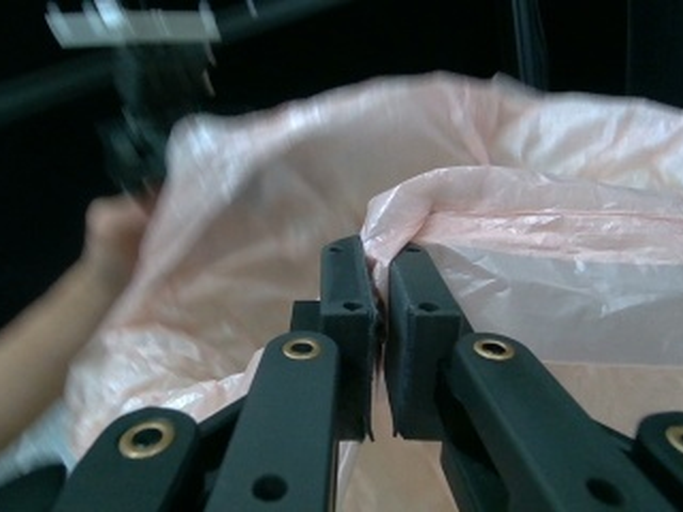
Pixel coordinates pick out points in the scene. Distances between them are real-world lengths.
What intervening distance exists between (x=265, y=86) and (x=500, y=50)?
0.792 meters

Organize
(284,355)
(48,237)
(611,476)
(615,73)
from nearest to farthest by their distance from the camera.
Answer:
1. (611,476)
2. (284,355)
3. (48,237)
4. (615,73)

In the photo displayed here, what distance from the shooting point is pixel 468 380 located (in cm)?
6.7

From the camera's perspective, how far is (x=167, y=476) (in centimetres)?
4.9

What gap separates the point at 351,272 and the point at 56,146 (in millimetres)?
1124

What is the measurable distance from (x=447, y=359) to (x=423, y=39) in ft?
4.692

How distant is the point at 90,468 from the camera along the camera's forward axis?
0.049 metres

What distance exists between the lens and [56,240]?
1.046 meters

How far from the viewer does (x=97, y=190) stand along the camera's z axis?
1.057m

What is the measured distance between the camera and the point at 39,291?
3.460 ft

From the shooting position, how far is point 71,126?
990 mm

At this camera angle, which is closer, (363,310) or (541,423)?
(541,423)

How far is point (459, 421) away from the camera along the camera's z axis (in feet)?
0.240

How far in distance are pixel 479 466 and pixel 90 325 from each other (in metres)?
0.329

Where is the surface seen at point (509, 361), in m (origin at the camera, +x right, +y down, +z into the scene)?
(0.024, 0.015, 0.069)

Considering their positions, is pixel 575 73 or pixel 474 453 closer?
pixel 474 453

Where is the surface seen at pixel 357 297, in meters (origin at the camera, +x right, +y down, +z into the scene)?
(0.003, 0.007, 0.083)
